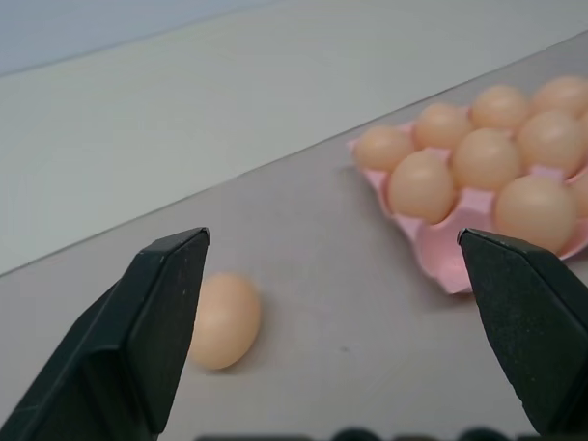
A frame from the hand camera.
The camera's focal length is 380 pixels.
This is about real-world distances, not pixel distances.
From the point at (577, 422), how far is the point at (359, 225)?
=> My estimate is 18.5 centimeters.
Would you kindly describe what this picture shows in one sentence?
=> Between two dark gripper fingers, a single brown egg lies on a grey surface, with a pink carton of more brown eggs to the right and a pale wall or panel behind.
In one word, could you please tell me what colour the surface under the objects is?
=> Grey
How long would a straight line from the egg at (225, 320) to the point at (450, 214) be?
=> Just about 13.7 centimeters.
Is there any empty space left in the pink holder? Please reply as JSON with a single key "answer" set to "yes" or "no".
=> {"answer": "yes"}
